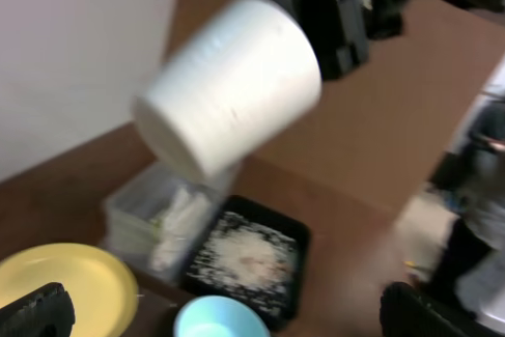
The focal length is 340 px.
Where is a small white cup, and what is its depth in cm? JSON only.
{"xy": [236, 85], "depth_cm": 16.5}
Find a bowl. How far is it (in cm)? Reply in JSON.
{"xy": [221, 332], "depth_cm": 46.8}
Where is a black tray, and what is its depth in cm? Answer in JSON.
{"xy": [257, 214], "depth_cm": 72.0}
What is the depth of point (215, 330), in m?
0.468
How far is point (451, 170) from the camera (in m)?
3.514
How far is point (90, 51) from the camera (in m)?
0.694
